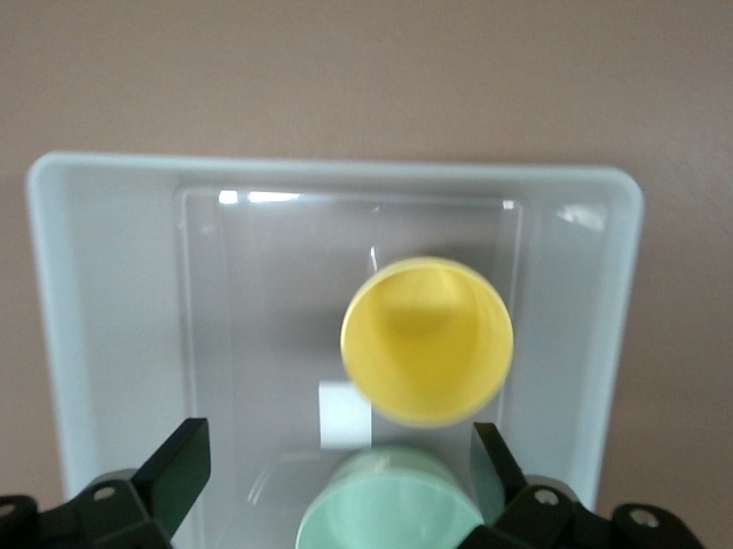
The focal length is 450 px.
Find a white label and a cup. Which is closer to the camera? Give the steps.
White label: pixel (344, 414), depth ≈ 30.8 cm
Cup: pixel (426, 342), depth ≈ 27.5 cm
Comparison: 27.5 < 30.8
Closer to the camera: cup
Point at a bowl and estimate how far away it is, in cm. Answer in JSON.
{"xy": [389, 510], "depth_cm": 32.0}
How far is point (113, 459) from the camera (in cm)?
23.1
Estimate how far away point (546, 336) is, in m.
0.29
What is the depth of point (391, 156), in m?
0.27
